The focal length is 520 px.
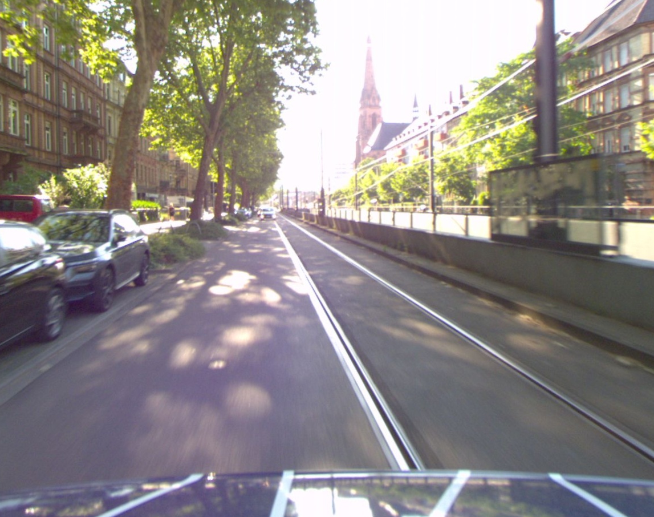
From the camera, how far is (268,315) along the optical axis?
25.7ft

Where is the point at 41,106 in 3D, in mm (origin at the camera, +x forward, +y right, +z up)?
(34311, -20149, 10688)

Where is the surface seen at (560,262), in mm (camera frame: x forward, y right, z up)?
(6784, 2903, -23)

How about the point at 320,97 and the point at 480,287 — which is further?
the point at 320,97

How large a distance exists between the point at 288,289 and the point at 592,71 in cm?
5012

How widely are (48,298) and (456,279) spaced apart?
24.6ft

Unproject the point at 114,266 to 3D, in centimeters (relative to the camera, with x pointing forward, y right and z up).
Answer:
(800, -337, -12)

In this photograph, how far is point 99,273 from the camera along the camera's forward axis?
7314 mm

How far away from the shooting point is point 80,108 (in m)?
41.3

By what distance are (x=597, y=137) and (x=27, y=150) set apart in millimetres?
48338

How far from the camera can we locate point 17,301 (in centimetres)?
497

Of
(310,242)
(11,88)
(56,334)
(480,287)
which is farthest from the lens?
(11,88)

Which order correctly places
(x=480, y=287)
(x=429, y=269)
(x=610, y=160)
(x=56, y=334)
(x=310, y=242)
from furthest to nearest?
1. (x=610, y=160)
2. (x=310, y=242)
3. (x=429, y=269)
4. (x=480, y=287)
5. (x=56, y=334)

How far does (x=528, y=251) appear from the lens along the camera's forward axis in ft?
25.3

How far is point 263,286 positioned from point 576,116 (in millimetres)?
46266

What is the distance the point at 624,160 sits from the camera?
46.1 m

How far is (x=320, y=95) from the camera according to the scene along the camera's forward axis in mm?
29341

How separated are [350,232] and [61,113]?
26888mm

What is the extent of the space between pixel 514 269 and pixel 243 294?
469cm

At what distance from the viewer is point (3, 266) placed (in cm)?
512

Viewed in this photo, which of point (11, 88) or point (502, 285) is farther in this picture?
point (11, 88)

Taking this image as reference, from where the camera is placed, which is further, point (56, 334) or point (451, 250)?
point (451, 250)

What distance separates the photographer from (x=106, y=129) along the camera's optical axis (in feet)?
160
